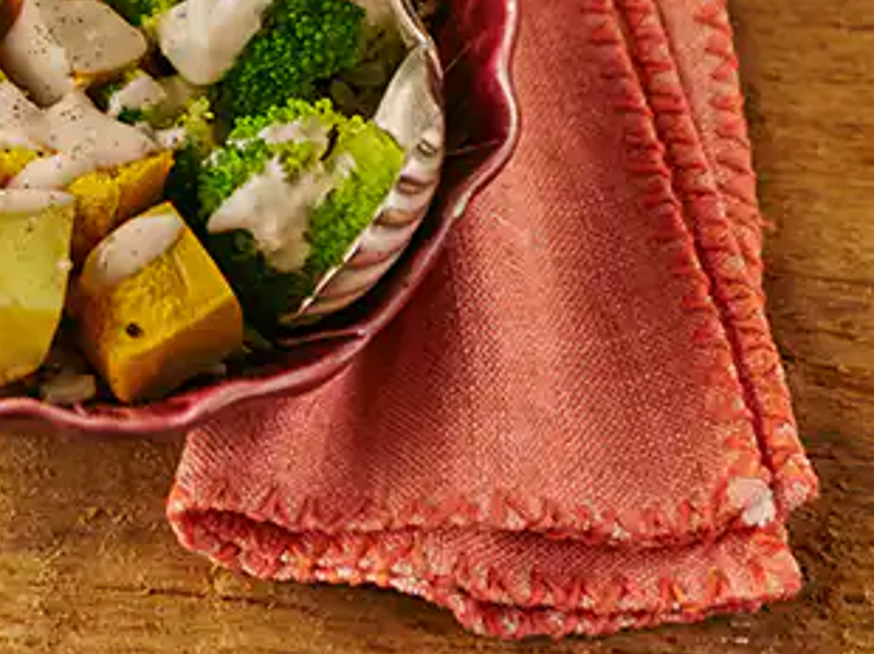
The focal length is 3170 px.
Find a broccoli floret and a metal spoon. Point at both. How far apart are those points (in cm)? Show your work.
Broccoli floret: at (305, 167), depth: about 60.6 cm
Metal spoon: at (424, 63), depth: about 62.8 cm
Gap across the image: about 3.1 cm
Depth gap = 62.8 - 60.6 = 2.2 cm
Total distance = sqrt(gap across the image^2 + depth gap^2) = sqrt(3.1^2 + 2.2^2) = 3.8 cm
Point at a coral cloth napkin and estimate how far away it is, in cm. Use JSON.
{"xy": [573, 252], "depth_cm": 65.9}
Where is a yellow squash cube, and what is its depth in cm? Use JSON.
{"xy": [4, 288], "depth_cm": 58.5}
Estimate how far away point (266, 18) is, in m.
0.62
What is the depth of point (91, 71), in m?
0.62
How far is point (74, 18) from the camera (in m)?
0.63
